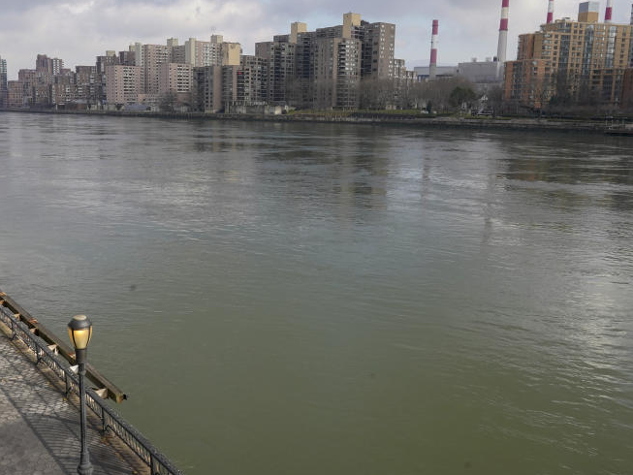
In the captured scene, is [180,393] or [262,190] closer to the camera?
[180,393]

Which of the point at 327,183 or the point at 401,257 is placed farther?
the point at 327,183

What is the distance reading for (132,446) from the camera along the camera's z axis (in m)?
9.51

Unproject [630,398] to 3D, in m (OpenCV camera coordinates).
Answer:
(7.03, 3.63, 14.54)

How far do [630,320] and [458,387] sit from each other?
313 inches

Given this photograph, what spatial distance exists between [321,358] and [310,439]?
3.80 metres

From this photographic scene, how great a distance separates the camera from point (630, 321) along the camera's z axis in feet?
63.9

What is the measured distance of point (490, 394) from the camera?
47.2 feet

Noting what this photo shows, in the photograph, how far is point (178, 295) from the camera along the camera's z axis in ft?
64.9

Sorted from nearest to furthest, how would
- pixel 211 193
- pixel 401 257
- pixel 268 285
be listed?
pixel 268 285
pixel 401 257
pixel 211 193

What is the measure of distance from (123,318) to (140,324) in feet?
2.30

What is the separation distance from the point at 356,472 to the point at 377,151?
70.8 meters

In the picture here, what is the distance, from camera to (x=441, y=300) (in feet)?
67.2

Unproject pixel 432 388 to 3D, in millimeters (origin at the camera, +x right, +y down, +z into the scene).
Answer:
(2667, 3487, 14593)

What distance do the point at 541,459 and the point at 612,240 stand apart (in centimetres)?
2189

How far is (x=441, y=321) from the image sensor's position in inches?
736

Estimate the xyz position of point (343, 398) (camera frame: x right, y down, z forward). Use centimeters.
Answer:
(58, 358, 1383)

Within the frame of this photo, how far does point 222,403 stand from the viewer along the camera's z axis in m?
13.2

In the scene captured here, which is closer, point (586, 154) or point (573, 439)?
point (573, 439)

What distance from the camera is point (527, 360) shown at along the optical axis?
53.5 feet

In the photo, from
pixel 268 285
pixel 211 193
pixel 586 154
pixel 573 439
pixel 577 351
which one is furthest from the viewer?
pixel 586 154

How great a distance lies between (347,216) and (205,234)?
8961 mm

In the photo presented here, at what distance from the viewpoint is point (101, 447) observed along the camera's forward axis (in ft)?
31.1
